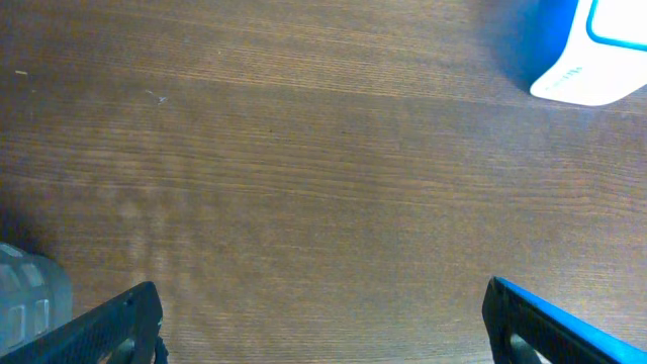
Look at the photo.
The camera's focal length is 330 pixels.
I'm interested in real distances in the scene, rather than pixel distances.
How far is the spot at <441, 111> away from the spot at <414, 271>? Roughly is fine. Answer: 0.16 meters.
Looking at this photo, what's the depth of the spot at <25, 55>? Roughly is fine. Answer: 0.30 meters.
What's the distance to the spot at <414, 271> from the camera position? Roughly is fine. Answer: 0.30 meters.
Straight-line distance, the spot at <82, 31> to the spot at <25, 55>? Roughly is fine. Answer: 0.05 meters.
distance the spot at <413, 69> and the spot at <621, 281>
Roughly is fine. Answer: 0.29 meters.
